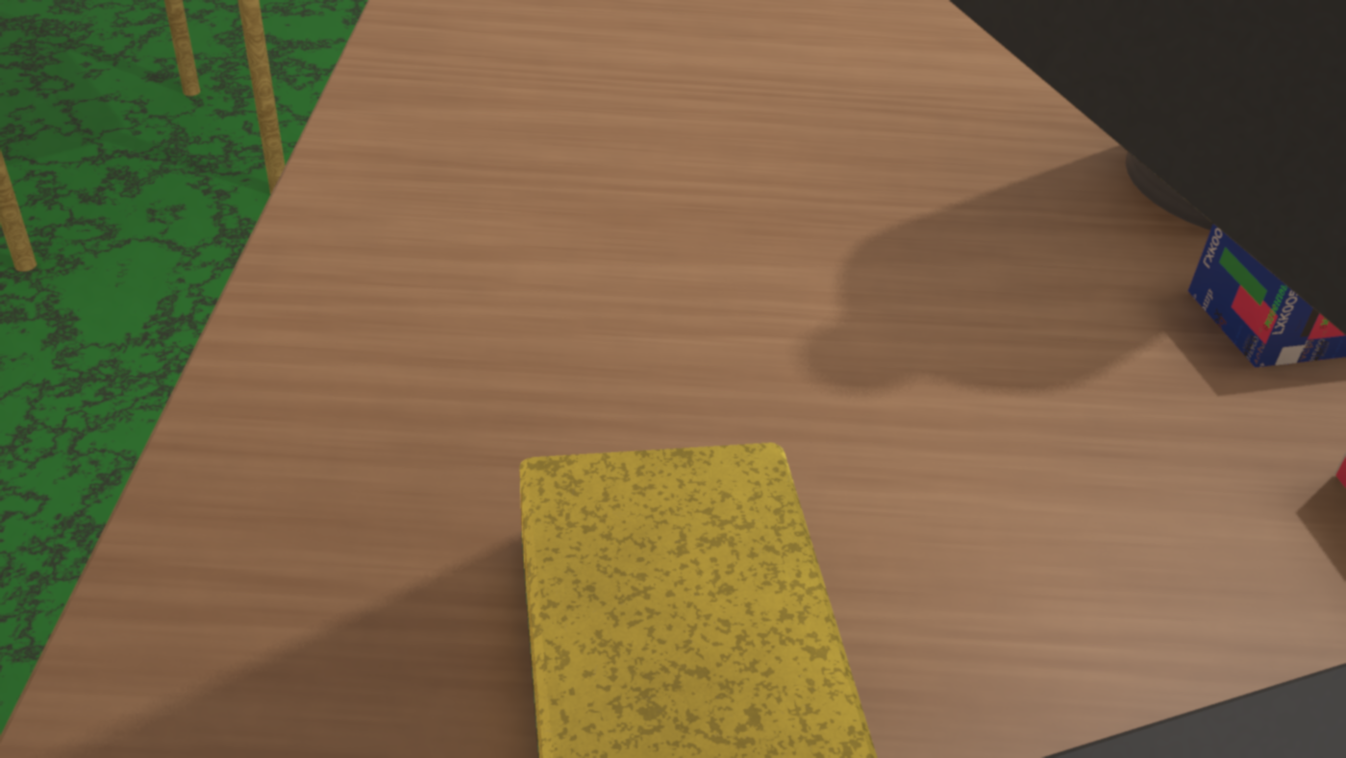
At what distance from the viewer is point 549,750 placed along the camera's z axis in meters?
0.27

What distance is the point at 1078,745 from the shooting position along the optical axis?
0.32 meters

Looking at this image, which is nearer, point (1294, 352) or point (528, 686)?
point (528, 686)

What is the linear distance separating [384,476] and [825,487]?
0.420ft

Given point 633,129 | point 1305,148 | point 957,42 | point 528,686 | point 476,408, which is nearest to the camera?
point 1305,148

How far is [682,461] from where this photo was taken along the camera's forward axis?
34.2 centimetres

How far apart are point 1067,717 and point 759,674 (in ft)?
0.29

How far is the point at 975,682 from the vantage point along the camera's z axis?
0.33 metres

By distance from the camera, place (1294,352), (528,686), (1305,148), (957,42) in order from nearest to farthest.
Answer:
(1305,148)
(528,686)
(1294,352)
(957,42)

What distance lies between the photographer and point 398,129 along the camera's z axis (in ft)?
1.73

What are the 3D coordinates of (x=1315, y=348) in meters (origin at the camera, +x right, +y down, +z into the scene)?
(0.215, -0.010, 0.437)

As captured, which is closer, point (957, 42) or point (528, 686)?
point (528, 686)

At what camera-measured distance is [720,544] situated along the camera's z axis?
320 millimetres

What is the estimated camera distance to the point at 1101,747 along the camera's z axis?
0.31 m

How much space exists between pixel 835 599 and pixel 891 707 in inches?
1.41

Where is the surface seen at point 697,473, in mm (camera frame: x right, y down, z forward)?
(6, 25, 339)

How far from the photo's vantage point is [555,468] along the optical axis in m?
0.34

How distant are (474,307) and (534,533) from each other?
139mm

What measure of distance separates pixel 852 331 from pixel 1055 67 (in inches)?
5.96

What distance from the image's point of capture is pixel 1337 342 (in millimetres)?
438

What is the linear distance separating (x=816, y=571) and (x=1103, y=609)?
0.298ft

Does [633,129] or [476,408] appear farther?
[633,129]

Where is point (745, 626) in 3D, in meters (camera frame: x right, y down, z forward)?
(0.017, 0.057, 0.301)
